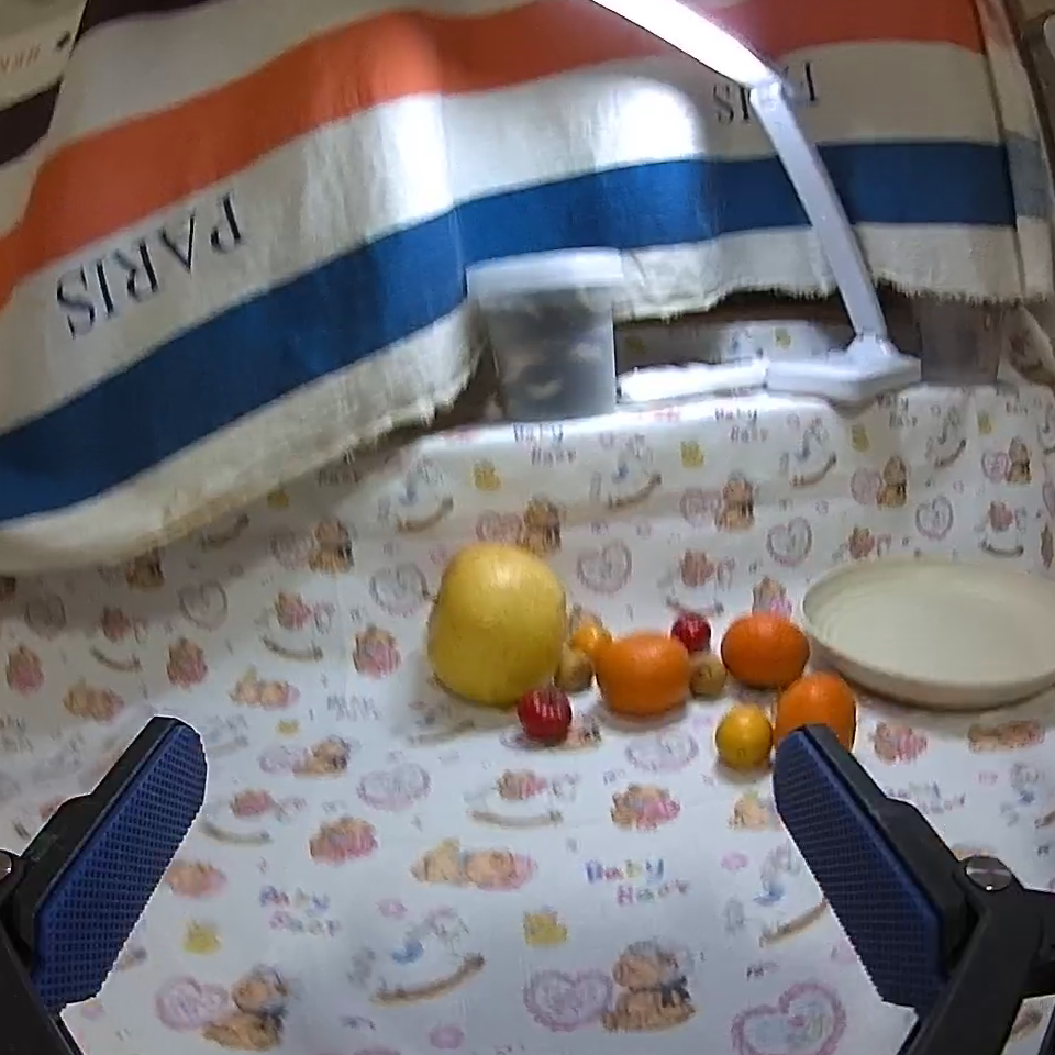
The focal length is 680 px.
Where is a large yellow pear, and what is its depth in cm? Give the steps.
Pixel: (497, 625)
Edge pixels: (476, 701), (519, 548)
Apparent span = √((519 − 476)² + (701 − 548)²) = 159 px
Real span ≈ 8.5 cm
Distance from the camera = focal length × real span ÷ apparent span = 680 × 8.5 ÷ 159 = 36.4 cm
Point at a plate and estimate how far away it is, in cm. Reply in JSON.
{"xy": [924, 630], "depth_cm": 35.5}
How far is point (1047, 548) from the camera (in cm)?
39.1
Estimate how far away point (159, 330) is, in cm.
35.0
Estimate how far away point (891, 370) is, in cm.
41.5
